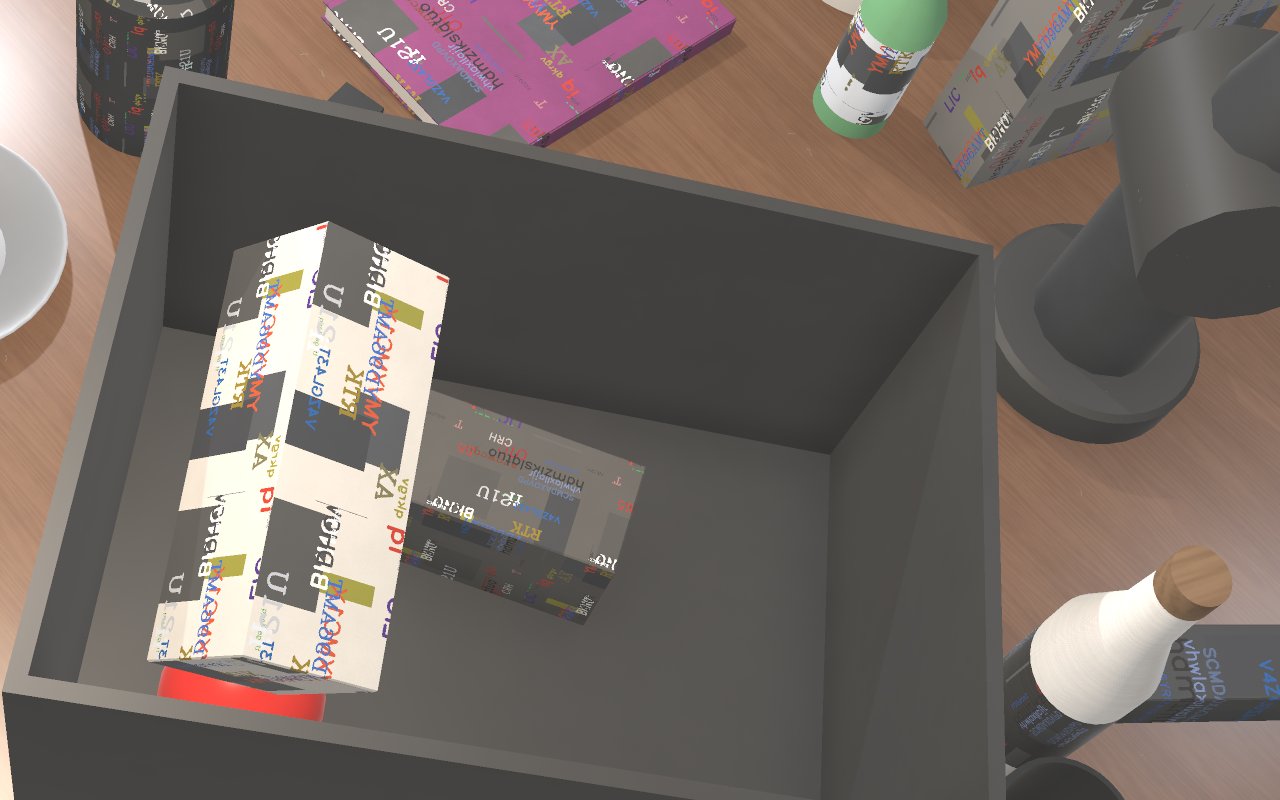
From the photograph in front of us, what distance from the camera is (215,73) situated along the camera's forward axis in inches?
40.96

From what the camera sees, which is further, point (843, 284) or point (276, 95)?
point (843, 284)

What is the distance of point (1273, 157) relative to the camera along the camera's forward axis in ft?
3.15

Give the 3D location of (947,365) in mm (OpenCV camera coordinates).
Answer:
(152, -17, 929)

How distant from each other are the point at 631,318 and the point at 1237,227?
315 millimetres

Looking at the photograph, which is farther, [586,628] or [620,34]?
[620,34]

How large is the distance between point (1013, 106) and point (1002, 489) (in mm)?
237

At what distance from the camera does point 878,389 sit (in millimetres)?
1031

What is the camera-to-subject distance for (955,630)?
2.791ft

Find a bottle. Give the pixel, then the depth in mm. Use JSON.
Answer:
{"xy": [1103, 656], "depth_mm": 892}

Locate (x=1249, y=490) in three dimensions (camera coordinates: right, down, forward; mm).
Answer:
(377, 56, 1167)

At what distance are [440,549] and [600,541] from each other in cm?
8.6

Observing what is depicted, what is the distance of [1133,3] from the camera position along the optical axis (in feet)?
3.59

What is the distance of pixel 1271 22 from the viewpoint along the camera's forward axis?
1.38 metres

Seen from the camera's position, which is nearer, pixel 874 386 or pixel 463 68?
pixel 874 386

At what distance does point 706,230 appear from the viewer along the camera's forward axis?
2.999ft

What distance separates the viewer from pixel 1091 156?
4.158ft

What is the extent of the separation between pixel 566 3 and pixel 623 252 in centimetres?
31.8

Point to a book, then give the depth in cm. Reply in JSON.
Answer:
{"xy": [522, 56], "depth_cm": 116.6}
